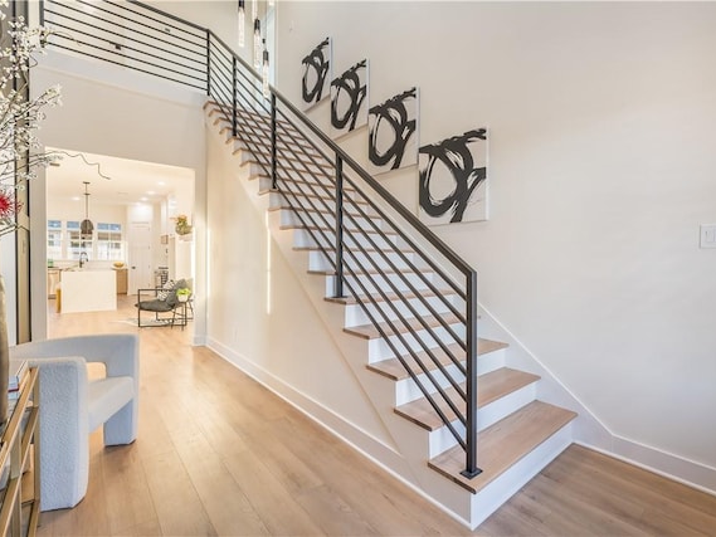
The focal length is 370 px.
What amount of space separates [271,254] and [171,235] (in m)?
7.39

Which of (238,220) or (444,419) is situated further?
(238,220)

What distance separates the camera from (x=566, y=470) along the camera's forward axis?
79.9 inches

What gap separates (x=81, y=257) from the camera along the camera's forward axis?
10754 mm

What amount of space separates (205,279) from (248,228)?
1452 mm

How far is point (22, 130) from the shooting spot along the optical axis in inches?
43.3

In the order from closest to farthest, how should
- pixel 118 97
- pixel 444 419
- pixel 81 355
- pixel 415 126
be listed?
pixel 444 419, pixel 81 355, pixel 415 126, pixel 118 97

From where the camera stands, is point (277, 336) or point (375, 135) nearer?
point (277, 336)

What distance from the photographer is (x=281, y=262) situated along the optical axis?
10.0 ft

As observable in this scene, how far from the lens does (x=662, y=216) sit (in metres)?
2.00

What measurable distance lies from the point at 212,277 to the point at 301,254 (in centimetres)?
234

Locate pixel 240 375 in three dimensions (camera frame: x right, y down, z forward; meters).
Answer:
(-1.13, 1.03, 3.57)

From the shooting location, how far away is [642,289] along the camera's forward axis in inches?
81.8

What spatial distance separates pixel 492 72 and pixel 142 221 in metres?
10.8

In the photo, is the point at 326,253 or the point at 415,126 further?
the point at 415,126

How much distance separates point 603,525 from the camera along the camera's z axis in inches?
64.2

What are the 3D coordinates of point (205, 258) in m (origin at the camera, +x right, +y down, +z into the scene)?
(-1.92, -0.13, 4.68)

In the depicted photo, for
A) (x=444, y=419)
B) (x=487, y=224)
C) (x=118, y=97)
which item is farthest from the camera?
(x=118, y=97)

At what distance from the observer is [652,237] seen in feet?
6.67

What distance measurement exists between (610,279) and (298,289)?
2.05 metres

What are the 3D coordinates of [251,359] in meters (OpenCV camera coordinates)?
(-1.03, 0.87, 3.57)

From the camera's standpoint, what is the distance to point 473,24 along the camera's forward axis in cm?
290

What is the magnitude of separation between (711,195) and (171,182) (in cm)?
753
